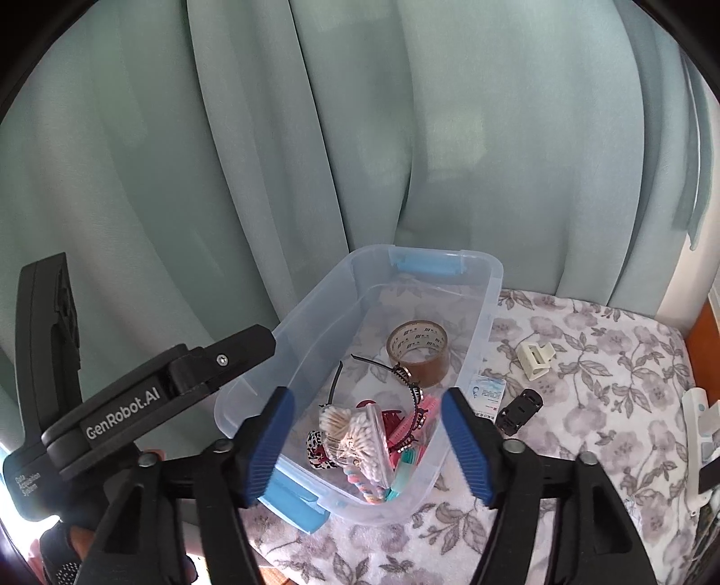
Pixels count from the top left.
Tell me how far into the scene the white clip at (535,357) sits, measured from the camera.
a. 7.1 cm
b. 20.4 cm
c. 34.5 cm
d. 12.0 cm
c
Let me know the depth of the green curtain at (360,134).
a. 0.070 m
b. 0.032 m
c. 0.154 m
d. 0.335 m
d
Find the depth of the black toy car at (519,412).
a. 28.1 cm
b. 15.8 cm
a
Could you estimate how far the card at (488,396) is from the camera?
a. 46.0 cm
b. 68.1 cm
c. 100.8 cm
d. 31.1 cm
d
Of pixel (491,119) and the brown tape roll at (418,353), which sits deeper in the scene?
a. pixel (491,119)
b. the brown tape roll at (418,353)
b
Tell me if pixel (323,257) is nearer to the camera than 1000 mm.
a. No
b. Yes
b
